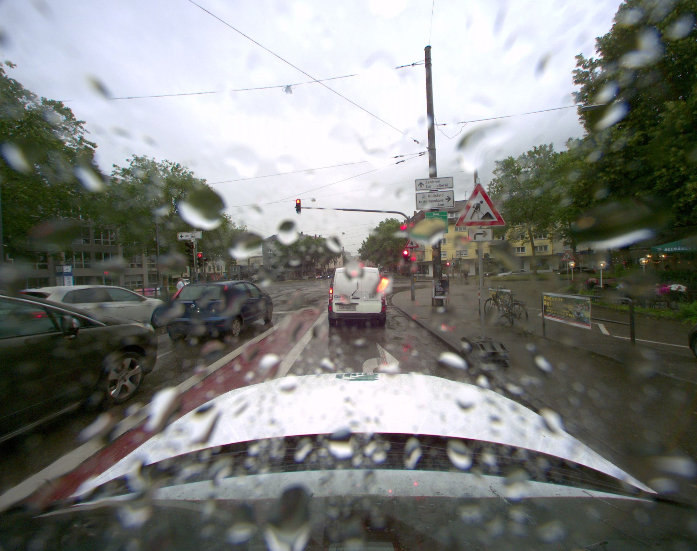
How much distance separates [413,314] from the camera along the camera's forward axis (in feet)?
31.4

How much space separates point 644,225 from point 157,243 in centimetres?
4967

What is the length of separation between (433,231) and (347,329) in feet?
22.6

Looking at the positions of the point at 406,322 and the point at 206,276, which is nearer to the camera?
the point at 206,276

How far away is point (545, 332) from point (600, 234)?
14369 millimetres

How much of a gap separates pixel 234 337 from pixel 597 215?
76.3 ft

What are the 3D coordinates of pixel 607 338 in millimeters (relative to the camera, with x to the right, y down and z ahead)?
(6466, 1612, 6631)

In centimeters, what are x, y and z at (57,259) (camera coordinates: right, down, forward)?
(-3919, -193, 3456)

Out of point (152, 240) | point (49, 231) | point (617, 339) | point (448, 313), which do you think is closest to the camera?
point (617, 339)

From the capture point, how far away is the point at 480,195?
4.42 meters

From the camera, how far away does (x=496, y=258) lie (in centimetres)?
5374

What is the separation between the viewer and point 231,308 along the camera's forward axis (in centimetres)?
629

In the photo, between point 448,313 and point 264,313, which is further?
point 448,313

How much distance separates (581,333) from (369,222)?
345 inches

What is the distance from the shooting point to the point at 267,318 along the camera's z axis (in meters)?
8.72

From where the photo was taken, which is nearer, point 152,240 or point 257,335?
point 257,335

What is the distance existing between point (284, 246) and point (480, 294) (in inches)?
2873

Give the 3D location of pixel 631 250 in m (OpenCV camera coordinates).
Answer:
(20.73, -1.71, 19.43)

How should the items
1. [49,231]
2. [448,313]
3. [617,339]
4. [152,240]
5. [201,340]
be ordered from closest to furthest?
[201,340] → [617,339] → [448,313] → [49,231] → [152,240]

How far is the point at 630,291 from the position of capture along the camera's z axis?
12.0 m

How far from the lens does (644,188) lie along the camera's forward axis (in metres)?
13.7

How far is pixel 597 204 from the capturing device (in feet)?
51.3

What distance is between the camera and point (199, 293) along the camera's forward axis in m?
6.13
